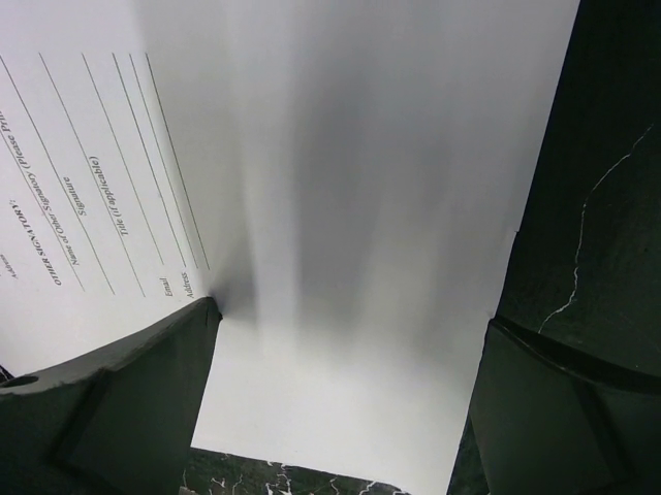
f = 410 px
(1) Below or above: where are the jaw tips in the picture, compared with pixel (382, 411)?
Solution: above
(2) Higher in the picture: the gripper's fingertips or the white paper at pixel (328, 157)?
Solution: the white paper at pixel (328, 157)
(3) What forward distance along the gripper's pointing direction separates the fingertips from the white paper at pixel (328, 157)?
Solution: 2.0 centimeters
